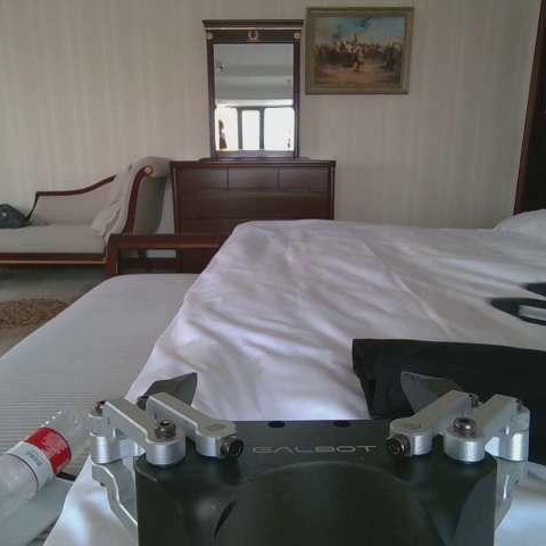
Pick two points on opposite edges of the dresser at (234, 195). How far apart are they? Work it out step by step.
True size: about 114.2 cm
Edges: (173, 197), (334, 194)
Size in pixels = sqrt((334 - 173)^2 + (197 - 194)^2) = 161 px
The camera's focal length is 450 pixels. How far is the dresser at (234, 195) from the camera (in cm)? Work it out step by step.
Depth = focal length * true size / size in pixels = 450 * 114.2 / 161 = 319.2 cm
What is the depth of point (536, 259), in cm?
107.8
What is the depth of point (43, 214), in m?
3.560
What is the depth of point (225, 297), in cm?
81.2
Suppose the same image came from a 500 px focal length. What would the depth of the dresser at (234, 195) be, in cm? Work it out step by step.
Depth = focal length * true size / size in pixels = 500 * 114.2 / 161 = 354.7 cm
